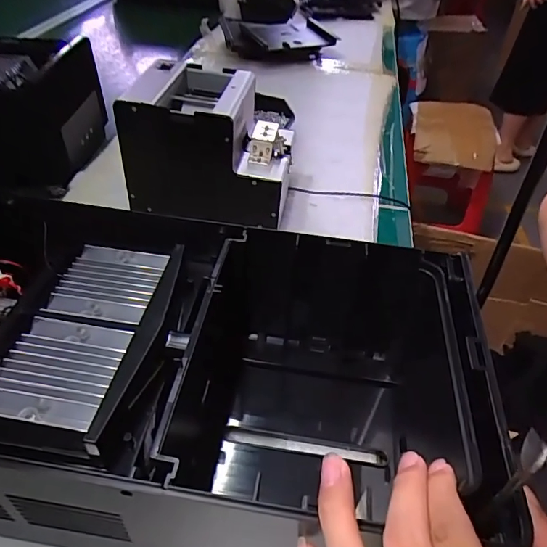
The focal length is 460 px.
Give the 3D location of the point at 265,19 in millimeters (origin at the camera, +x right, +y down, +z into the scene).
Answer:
(-18, -554, 1001)

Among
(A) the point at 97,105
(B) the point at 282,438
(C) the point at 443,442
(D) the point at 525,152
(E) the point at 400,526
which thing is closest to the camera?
(E) the point at 400,526

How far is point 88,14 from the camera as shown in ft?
4.74

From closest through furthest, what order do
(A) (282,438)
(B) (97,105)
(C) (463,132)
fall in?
(A) (282,438) < (B) (97,105) < (C) (463,132)

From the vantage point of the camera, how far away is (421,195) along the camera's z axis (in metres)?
1.91

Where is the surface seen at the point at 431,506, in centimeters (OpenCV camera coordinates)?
(6.6, 9.7, 19.1)

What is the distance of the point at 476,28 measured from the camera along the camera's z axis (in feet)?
7.73

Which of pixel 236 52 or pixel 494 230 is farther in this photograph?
pixel 494 230

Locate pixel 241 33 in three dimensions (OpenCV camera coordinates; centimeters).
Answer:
(-6.4, -48.6, 92.5)

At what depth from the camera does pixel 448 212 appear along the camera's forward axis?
6.279 feet

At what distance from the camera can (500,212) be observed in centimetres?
179.2

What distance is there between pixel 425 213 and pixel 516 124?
63.5 centimetres

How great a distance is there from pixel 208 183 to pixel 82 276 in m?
0.22

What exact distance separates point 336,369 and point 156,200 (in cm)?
29.3

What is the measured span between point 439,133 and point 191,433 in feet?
4.60

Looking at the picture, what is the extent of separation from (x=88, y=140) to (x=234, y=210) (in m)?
0.28

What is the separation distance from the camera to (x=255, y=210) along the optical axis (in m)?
0.52

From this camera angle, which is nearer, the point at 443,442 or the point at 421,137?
the point at 443,442

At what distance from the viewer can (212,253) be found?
13.86 inches

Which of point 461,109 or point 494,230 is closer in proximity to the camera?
point 461,109

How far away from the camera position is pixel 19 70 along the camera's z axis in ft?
2.08

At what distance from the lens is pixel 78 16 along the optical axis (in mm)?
1460

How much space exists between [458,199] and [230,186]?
5.350 feet
